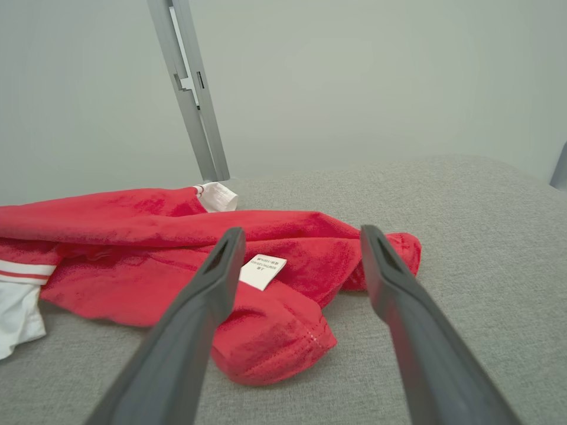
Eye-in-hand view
The red hem at column 269, row 336 is at a depth of 0.171 m.
Between pixel column 460, row 143 and the label at column 263, row 270, the object deeper in the scene is pixel column 460, row 143.
Relative to the camera, pixel column 160, row 91 sits at a depth of 0.669 m.
Between pixel column 517, row 42 and pixel column 549, row 381, the one that comes first in depth is pixel column 549, row 381.
The scene depth at pixel column 20, row 280 is 0.235 m.
